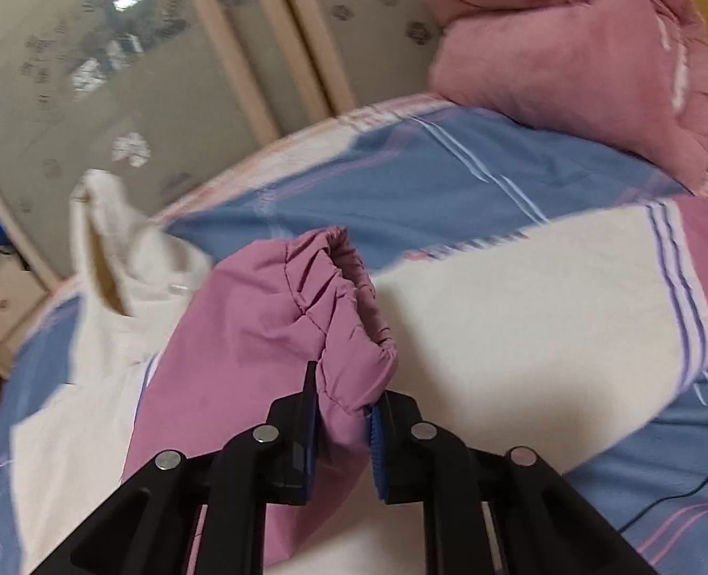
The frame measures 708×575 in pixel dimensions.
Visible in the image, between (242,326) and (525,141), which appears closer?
(242,326)

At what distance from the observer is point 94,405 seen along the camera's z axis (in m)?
0.257

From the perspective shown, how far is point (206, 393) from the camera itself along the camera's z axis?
14.5 cm

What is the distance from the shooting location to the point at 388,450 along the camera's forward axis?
0.075m

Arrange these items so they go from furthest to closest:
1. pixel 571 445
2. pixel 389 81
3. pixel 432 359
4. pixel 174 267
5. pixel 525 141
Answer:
pixel 389 81
pixel 525 141
pixel 174 267
pixel 432 359
pixel 571 445

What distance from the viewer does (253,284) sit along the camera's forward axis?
15.8cm

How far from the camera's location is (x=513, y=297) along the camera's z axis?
20.7cm

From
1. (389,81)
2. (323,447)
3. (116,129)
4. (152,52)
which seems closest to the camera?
(323,447)

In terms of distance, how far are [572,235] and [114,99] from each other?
899 millimetres

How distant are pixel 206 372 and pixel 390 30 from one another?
35.77 inches

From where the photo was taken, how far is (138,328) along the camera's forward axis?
0.277 m

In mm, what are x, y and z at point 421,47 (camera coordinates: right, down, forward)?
(193, -670, 723)

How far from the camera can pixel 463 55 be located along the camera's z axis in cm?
48.4

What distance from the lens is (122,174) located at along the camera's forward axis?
2.088 ft

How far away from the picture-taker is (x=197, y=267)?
13.95 inches

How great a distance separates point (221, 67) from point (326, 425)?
803 millimetres

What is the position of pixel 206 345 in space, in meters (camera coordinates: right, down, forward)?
(-0.077, 0.030, 0.157)

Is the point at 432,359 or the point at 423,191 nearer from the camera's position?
the point at 432,359

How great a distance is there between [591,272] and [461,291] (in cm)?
10.7

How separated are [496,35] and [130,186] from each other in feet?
2.859

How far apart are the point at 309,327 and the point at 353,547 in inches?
5.03

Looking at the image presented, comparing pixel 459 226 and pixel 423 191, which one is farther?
pixel 423 191

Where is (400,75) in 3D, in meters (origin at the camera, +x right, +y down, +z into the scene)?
(0.132, -0.584, 0.760)
